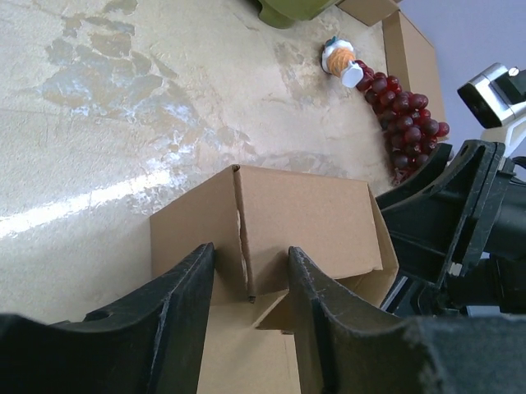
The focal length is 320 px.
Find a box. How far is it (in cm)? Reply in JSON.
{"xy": [256, 213], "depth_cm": 14.4}
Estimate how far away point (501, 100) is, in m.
0.23
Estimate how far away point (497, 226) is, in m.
0.22
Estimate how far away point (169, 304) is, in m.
0.08
